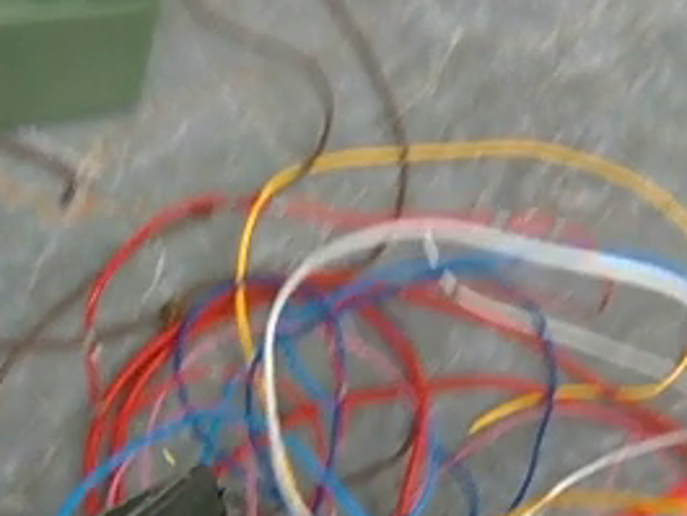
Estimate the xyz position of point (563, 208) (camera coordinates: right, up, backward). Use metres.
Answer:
(0.081, 0.018, -0.371)

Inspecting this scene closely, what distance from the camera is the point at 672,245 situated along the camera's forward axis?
1.243ft

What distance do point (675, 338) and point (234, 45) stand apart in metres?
0.19

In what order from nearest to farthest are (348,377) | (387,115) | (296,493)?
(296,493)
(348,377)
(387,115)

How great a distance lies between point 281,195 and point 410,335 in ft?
0.20

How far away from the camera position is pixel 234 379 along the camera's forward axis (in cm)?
31.2

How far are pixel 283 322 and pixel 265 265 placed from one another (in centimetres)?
2.0

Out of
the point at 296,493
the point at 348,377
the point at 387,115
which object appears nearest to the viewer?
the point at 296,493

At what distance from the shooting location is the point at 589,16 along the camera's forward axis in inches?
16.25

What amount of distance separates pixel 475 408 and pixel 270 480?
0.07m

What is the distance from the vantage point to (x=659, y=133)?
0.40 m

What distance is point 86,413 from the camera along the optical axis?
0.30 m

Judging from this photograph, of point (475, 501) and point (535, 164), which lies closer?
point (475, 501)

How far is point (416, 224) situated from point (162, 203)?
0.272ft

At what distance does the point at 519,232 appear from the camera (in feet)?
1.19

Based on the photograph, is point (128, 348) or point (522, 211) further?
point (522, 211)

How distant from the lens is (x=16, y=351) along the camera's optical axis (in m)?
0.30

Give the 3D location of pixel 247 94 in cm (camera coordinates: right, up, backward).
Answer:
(-3.0, 5.3, -35.3)

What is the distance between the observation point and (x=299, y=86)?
0.36 m

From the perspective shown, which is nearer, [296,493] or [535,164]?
[296,493]

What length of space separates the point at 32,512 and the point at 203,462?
0.05 metres

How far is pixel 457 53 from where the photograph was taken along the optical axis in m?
0.39

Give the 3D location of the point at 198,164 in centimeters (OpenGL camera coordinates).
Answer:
(-4.4, 2.9, -33.8)
